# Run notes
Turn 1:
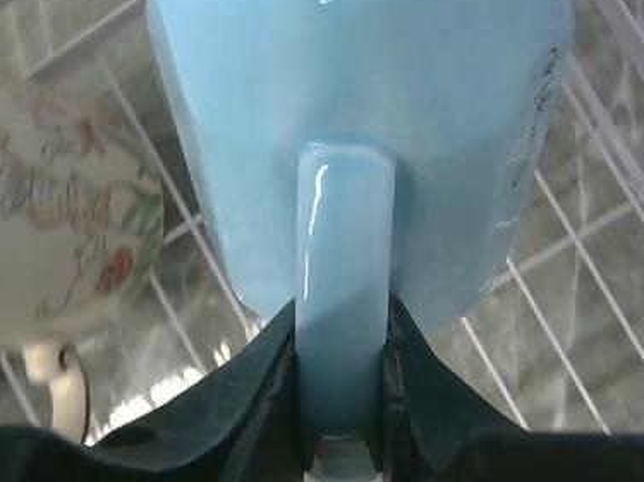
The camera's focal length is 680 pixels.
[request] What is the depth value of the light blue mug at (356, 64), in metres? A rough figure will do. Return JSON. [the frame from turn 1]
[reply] {"value_m": 0.10}
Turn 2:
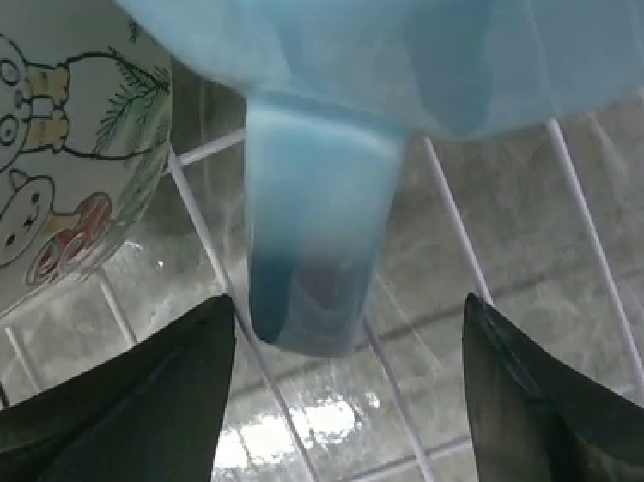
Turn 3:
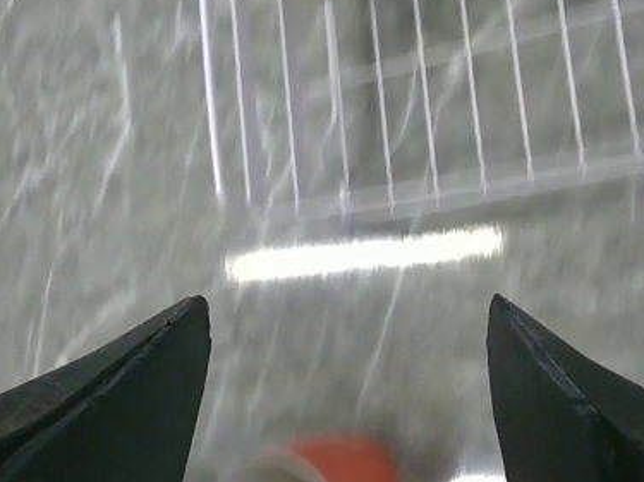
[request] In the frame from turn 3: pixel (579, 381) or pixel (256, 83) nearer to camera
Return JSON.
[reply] {"value": "pixel (579, 381)"}
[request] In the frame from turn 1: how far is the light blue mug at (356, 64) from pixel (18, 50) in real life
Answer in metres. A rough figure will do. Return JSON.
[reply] {"value_m": 0.30}
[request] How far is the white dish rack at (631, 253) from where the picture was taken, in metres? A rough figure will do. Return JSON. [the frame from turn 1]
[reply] {"value_m": 0.29}
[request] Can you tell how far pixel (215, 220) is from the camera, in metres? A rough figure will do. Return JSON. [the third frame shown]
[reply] {"value_m": 0.49}
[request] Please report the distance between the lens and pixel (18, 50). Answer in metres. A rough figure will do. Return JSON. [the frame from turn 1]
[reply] {"value_m": 0.35}
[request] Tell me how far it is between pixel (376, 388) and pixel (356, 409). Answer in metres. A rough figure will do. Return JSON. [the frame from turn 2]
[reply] {"value_m": 0.01}
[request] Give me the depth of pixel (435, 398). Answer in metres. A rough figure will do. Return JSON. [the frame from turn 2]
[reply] {"value_m": 0.20}
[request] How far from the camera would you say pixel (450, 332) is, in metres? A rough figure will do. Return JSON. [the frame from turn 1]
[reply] {"value_m": 0.30}
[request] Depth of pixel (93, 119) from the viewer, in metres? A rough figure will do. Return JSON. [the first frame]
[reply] {"value_m": 0.25}
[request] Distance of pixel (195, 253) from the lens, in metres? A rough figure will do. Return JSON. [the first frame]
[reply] {"value_m": 0.33}
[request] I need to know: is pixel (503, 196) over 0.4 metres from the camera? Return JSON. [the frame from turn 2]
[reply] {"value": false}
